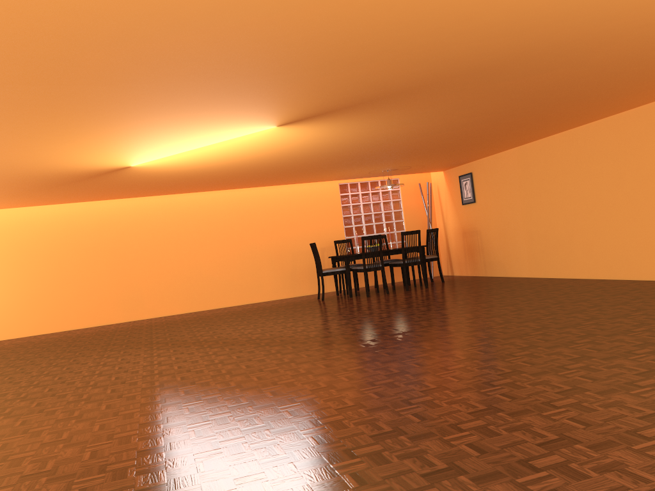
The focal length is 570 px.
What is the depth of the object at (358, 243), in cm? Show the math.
Edge pixels: (357, 230), (357, 253)
Real size ≈ 32.6 cm
Apparent size = 253 − 230 = 23 px
Distance from the camera = focal length × real size ÷ apparent size = 570 × 32.6 ÷ 23 = 807.9 cm
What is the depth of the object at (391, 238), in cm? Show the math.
Edge pixels: (391, 231), (391, 248)
Real size ≈ 24.3 cm
Apparent size = 248 − 231 = 17 px
Distance from the camera = focal length × real size ÷ apparent size = 570 × 24.3 ÷ 17 = 814.8 cm
